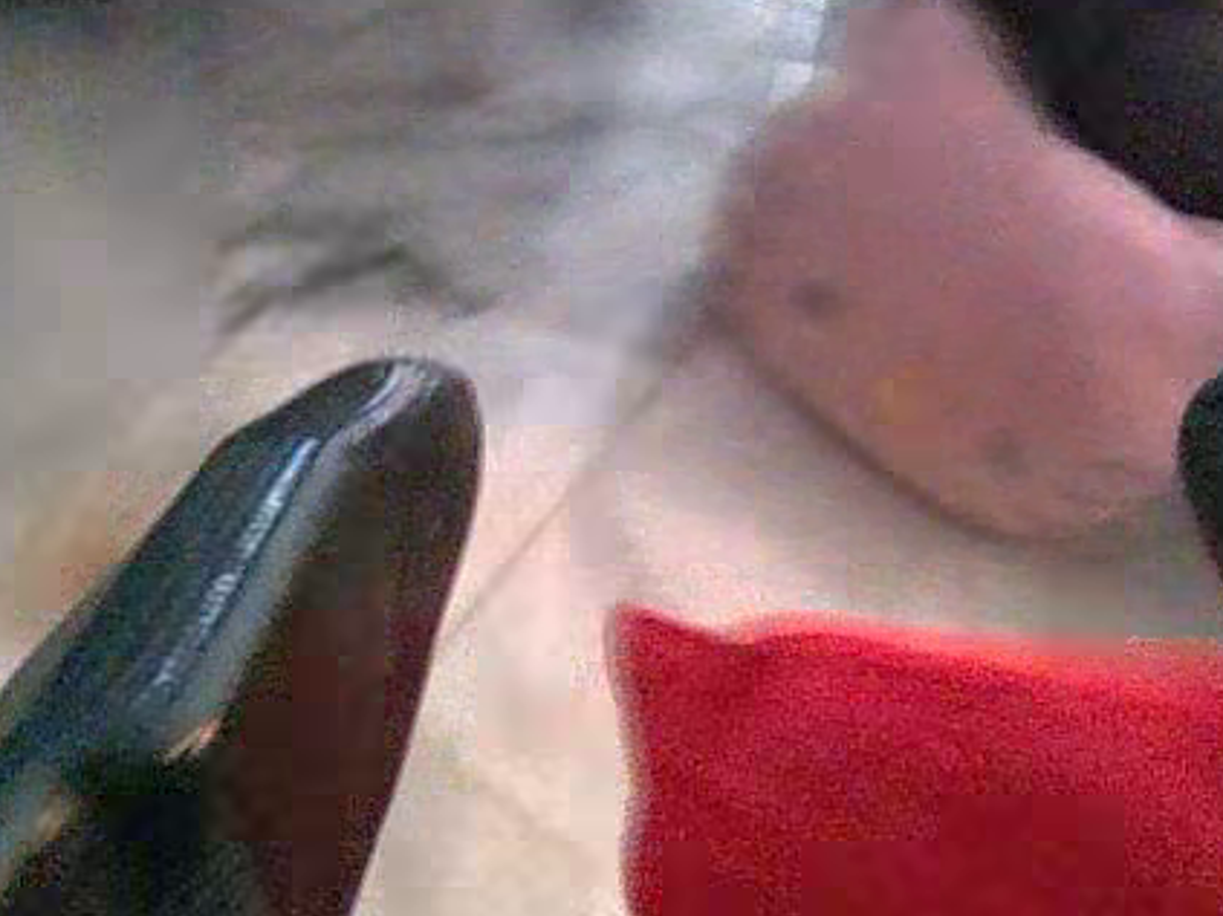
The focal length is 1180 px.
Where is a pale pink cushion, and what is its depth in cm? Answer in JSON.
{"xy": [970, 290], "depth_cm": 84.4}
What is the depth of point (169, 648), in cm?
6.0
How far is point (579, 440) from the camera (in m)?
0.869
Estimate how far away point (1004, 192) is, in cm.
82.5
